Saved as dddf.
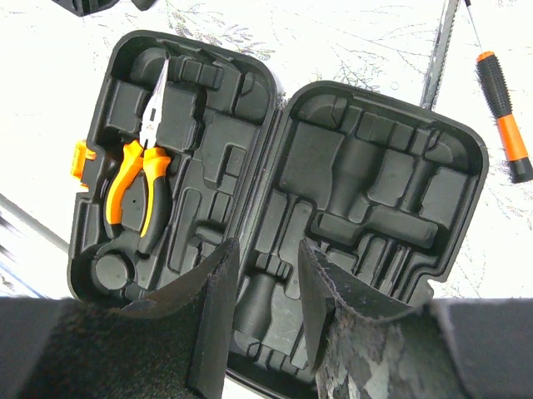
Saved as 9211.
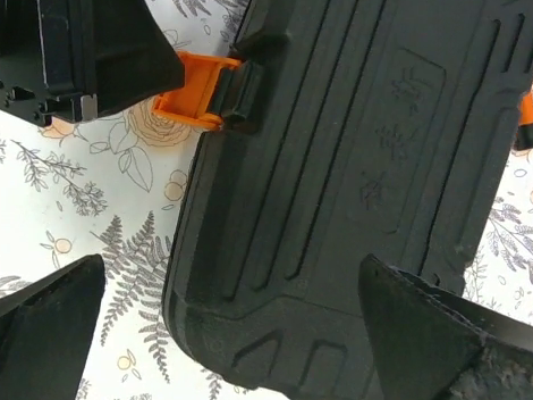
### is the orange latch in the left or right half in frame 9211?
left

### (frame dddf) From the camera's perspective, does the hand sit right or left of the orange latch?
right

